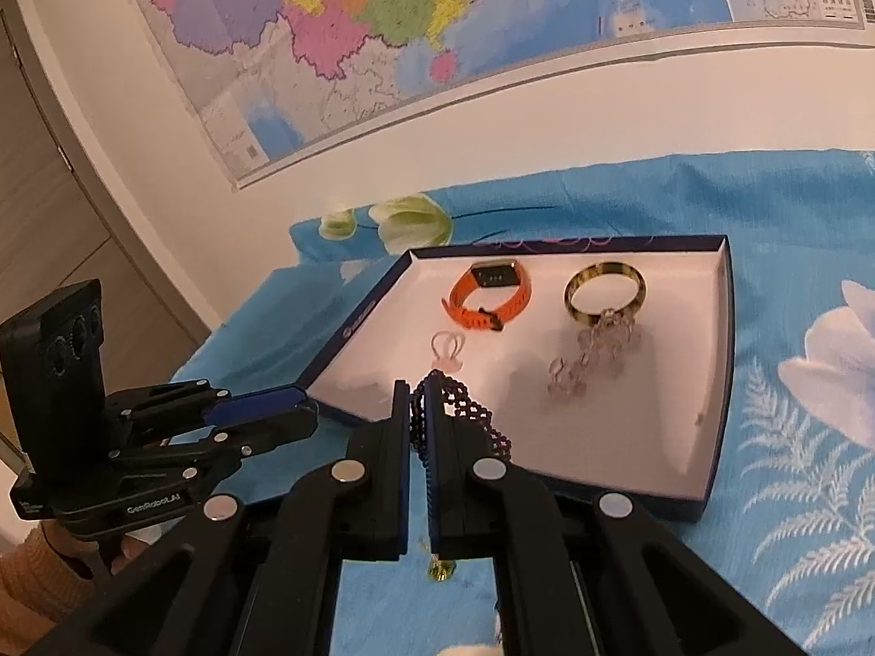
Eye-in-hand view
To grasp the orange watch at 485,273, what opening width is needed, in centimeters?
6.9
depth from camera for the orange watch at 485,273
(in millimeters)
338
